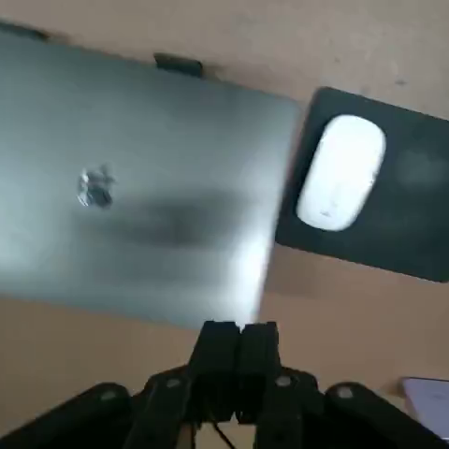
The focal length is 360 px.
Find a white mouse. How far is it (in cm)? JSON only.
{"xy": [348, 158], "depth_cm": 32.4}
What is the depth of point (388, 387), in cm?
47.0
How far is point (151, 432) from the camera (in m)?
0.080
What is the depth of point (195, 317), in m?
0.316
